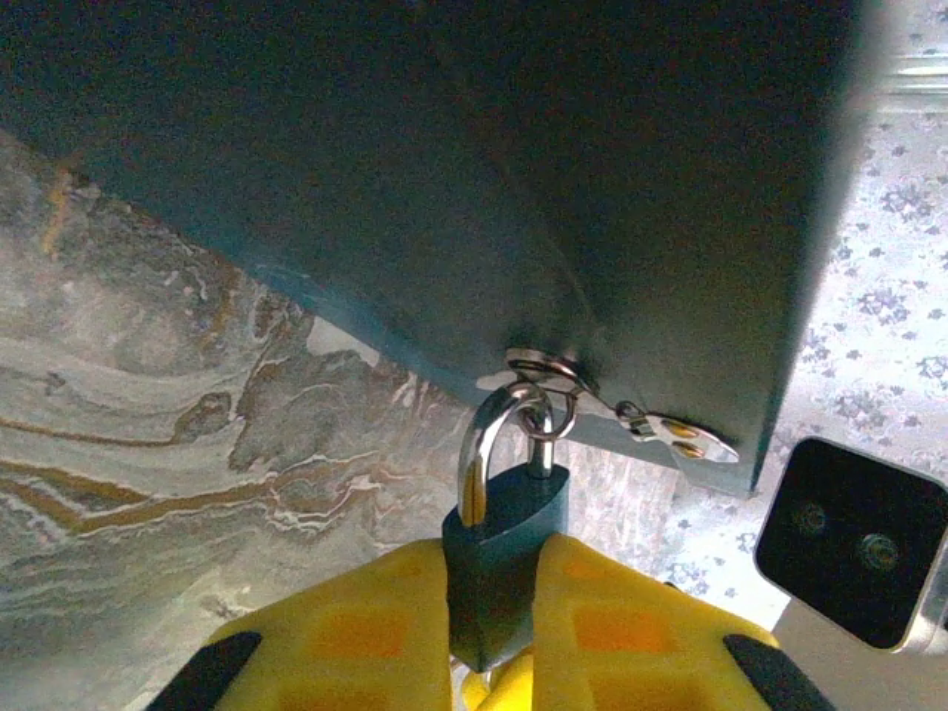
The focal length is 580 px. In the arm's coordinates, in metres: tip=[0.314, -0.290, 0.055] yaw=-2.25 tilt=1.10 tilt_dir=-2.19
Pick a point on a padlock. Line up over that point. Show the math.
Padlock: pixel (504, 556)
Going straight down, the gripper lands at: (489, 575)
Error right in the picture ~ -0.001 m
Error up in the picture ~ 0.007 m
Picture right, in the arm's axes = (cos(yaw), sin(yaw)) = (cos(-2.25), sin(-2.25)) = (-0.628, -0.778)
Picture up, in the arm's axes = (-sin(yaw), cos(yaw)) = (0.778, -0.628)
Move = error right * picture right + error up * picture up = -0.001 * (-0.628, -0.778) + 0.007 * (0.778, -0.628) = (0.006, -0.004) m
New position = tip + move = (0.314, -0.290) + (0.006, -0.004) = (0.320, -0.294) m
Length of the move = sqrt(0.006**2 + (-0.004)**2) = 0.007 m
Lined up before the move (within 0.02 m)? 0.007 < 0.02, so yes
